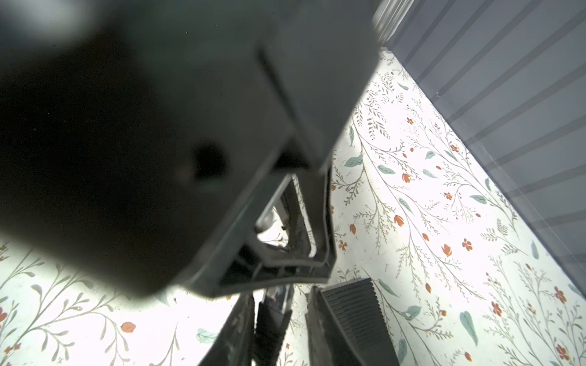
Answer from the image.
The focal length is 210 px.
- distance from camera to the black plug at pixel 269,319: 81 mm
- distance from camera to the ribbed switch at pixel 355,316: 196 mm
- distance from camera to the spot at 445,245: 286 mm
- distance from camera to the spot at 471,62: 393 mm
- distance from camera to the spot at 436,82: 454 mm
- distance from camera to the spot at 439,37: 432 mm
